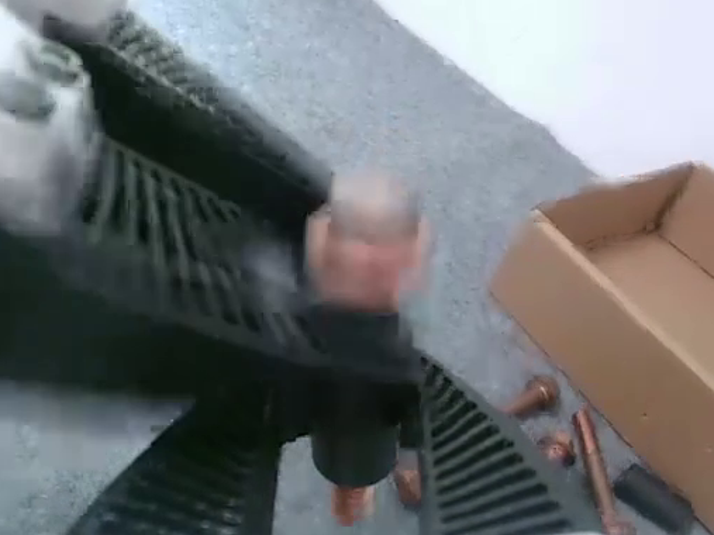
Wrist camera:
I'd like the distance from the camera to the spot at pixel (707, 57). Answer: 44.2 cm.
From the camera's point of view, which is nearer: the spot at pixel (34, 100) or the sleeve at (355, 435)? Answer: The spot at pixel (34, 100).
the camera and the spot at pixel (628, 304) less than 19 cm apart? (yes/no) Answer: No.
